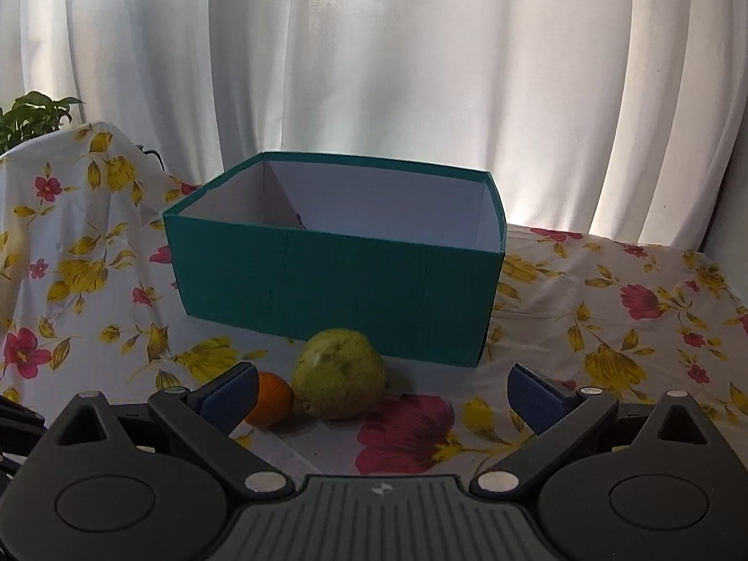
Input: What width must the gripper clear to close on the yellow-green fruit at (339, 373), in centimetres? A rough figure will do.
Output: 6 cm
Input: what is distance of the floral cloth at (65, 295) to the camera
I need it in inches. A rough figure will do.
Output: 14 in
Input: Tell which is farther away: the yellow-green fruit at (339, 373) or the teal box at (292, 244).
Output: The teal box
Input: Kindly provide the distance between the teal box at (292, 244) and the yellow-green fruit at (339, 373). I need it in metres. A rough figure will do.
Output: 0.10 m
